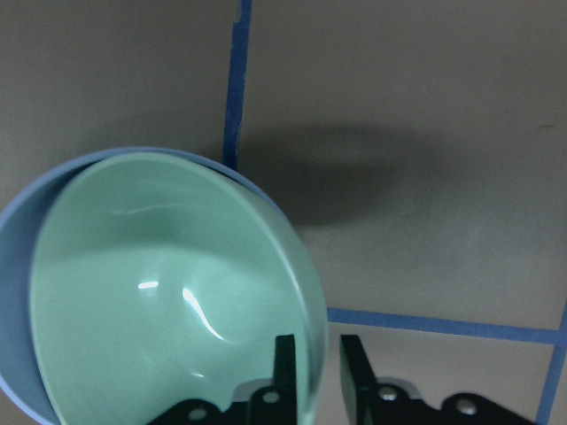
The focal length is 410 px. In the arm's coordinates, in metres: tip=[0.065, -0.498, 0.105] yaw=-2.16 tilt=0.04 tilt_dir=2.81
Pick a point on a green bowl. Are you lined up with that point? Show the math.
Green bowl: at (167, 300)
Where the gripper would land: (316, 351)
Offset right in the picture ≈ -0.082 m
Offset up in the picture ≈ -0.005 m, after correcting for the viewing angle (in raw pixels, the point is above the landing spot)
Picture right, in the arm's axes = (cos(yaw), sin(yaw)) = (cos(-2.16), sin(-2.16)) = (-0.556, -0.831)
Picture up, in the arm's axes = (-sin(yaw), cos(yaw)) = (0.831, -0.556)
Move = offset right * picture right + offset up * picture up = -0.082 * (-0.556, -0.831) + (-0.005) * (0.831, -0.556) = (0.041, 0.071) m
New position = tip + move = (0.065, -0.498) + (0.041, 0.071) = (0.106, -0.427) m
Length of the move = sqrt(0.041^2 + 0.071^2) = 0.082 m
Lined up (within 0.02 m)? 0.082 >= 0.02, so no
